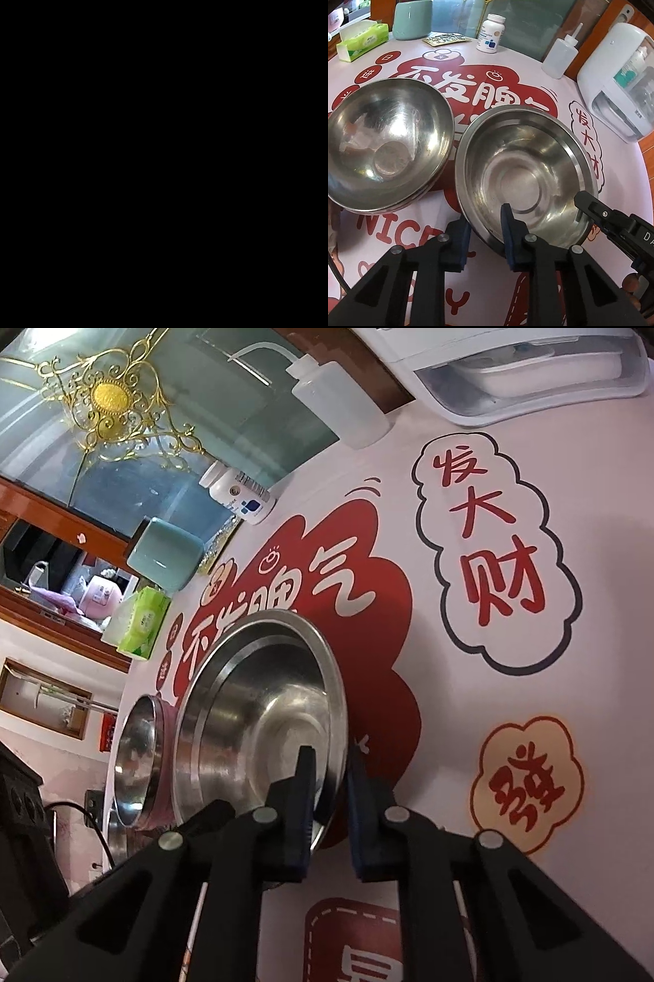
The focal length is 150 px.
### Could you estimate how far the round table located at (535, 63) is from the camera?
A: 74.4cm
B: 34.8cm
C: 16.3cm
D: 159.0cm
B

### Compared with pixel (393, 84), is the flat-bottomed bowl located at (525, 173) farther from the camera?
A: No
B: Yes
B

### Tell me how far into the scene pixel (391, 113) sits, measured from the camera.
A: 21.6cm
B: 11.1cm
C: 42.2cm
B

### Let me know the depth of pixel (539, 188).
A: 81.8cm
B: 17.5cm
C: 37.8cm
B

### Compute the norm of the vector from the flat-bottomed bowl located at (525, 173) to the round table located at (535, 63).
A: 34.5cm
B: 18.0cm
A

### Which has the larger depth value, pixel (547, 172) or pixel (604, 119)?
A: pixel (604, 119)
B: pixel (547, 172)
A

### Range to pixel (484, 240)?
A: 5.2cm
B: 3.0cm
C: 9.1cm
C

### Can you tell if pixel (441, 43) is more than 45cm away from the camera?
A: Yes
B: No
B

